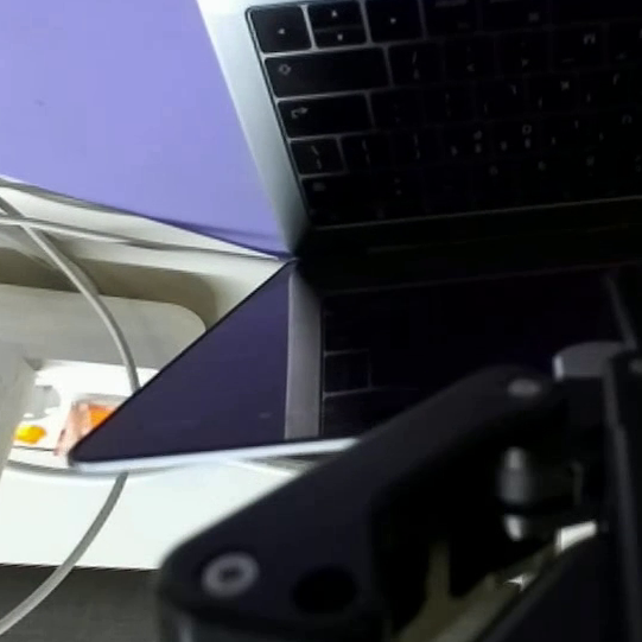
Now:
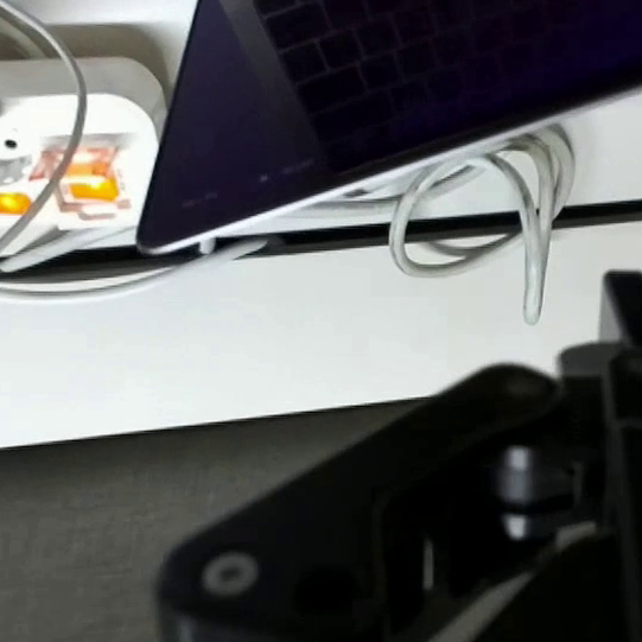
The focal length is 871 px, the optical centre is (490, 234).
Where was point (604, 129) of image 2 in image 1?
hidden
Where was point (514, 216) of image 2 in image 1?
hidden
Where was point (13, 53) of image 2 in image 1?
[59, 279]
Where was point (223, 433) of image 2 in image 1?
hidden
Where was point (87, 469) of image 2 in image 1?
hidden
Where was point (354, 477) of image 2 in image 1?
on the gripper
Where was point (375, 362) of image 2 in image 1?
hidden
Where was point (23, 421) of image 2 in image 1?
out of view
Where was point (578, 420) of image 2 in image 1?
on the gripper
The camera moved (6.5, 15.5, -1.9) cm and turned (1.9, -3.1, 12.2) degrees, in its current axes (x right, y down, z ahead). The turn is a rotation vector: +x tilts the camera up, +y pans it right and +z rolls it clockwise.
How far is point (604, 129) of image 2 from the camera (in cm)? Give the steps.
Match in image 1: hidden, so can't triangulate
Estimated depth ≈ 50.9 cm
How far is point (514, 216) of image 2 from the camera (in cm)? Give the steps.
Match in image 1: hidden, so can't triangulate
Estimated depth ≈ 54.6 cm
